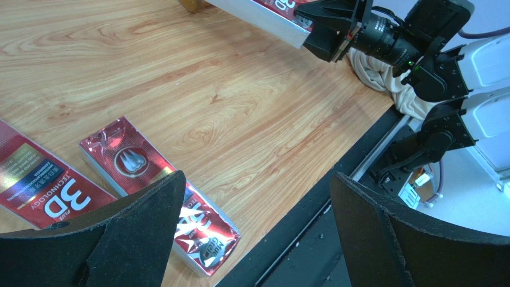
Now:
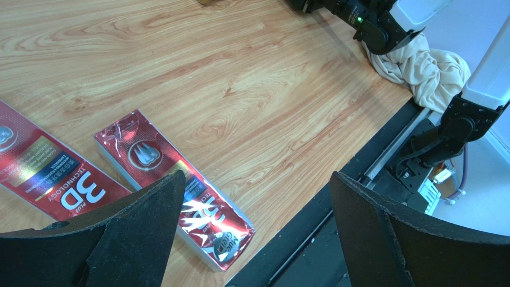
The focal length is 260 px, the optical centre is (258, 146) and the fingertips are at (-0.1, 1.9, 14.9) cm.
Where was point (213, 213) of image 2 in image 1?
[199, 218]
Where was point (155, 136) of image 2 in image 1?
[142, 143]
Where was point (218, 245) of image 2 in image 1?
[204, 250]
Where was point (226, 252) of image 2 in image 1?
[211, 258]
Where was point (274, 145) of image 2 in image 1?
[260, 151]
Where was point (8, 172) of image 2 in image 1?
out of view
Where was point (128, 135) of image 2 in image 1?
[114, 142]
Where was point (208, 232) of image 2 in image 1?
[194, 238]
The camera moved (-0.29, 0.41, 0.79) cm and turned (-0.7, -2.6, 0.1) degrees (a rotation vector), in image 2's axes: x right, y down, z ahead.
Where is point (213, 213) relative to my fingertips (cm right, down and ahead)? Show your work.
Same point in image 1: (199, 218)
Lens distortion: small
With the camera's turn undone = (199, 218) rotated by (0.7, 2.6, -0.1) degrees = (212, 214)
Disparity in x = 212 − 213 = -1 px, too small to triangulate
Depth ≈ 28.1 cm
Right of the camera = (x − centre x) × depth ÷ focal length = (213 − 258) × 28.1 ÷ 260 = -4.9 cm
Down from the camera = (y − centre y) × depth ÷ focal length = (213 − 146) × 28.1 ÷ 260 = 7.2 cm
From the fingertips = (right, down, depth) − fingertips = (-4.9, 7.2, 28.1) − (-0.1, 1.9, 14.9) = (-4.8, 5.3, 13.2) cm
If I closed now, would that point be between the fingertips? no
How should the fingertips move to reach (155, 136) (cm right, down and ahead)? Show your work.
Same point in image 1: (142, 143)
Lens distortion: small
With the camera's turn undone = (142, 143) rotated by (0.7, 2.6, -0.1) degrees = (156, 140)
Disparity in y = 140 − 136 = 4 px, too small to triangulate
Depth ≈ 28.8 cm
Right of the camera = (x − centre x) × depth ÷ focal length = (155 − 258) × 28.8 ÷ 260 = -11.4 cm
Down from the camera = (y − centre y) × depth ÷ focal length = (136 − 146) × 28.8 ÷ 260 = -1.1 cm
From the fingertips = (right, down, depth) − fingertips = (-11.4, -1.1, 28.8) − (-0.1, 1.9, 14.9) = (-11.3, -3.0, 13.9) cm
If I closed now, would that point be between the fingertips? no
